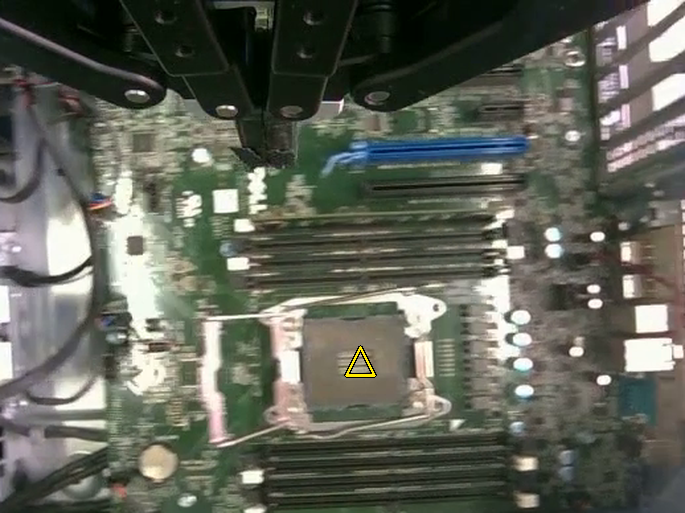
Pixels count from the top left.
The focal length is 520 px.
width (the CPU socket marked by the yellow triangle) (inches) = 3.4
